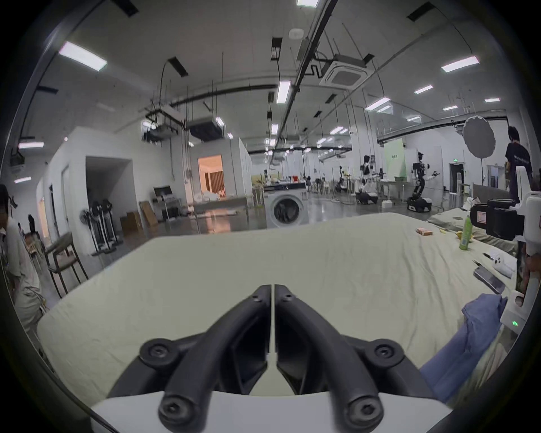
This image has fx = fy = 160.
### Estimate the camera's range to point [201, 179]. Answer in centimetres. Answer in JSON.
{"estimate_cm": 666.5}

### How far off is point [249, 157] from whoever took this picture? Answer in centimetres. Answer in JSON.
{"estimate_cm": 784.4}

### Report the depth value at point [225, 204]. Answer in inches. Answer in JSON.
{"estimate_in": 79.4}

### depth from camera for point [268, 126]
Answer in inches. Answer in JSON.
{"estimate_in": 322.6}

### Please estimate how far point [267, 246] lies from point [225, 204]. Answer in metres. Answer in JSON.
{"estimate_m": 1.416}

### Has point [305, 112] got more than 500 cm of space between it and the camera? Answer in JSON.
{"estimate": true}

